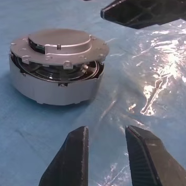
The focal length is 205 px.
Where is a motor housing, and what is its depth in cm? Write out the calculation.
Location: (56, 72)
Endpoints: (10, 67), (103, 67)
Span in the image = 103 - 10 = 93 px
True span ≈ 8.7 cm
Depth = focal length × true span / span in the image = 205 × 8.7 / 93 = 19.2 cm
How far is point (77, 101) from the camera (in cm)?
19.3
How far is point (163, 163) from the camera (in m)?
0.069
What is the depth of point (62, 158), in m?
0.073
